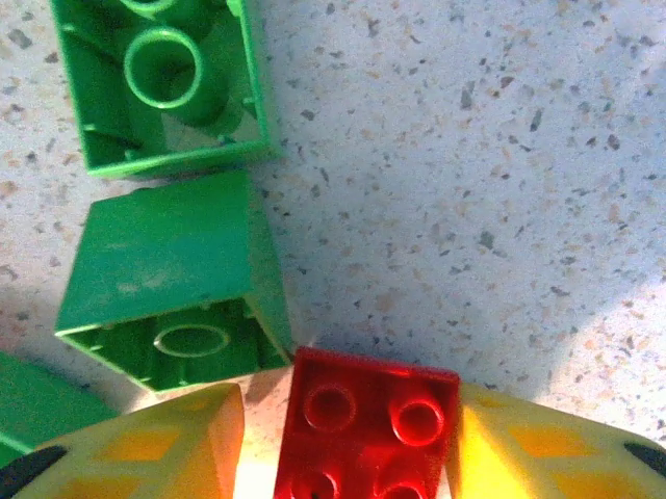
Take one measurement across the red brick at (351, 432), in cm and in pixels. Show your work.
Actual span ~ 3.2 cm
Edges: (285, 422), (448, 448)
Span in the image = sqrt((448 - 285)**2 + (448 - 422)**2) = 165 px
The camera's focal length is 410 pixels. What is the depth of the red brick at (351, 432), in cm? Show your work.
Depth = focal length * actual span / span in the image = 410 * 3.2 / 165 = 8.0 cm
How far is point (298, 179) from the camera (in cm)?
9.1
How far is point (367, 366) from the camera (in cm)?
7.8
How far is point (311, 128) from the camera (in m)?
0.090
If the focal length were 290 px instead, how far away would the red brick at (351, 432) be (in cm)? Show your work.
Depth = focal length * actual span / span in the image = 290 * 3.2 / 165 = 5.6 cm
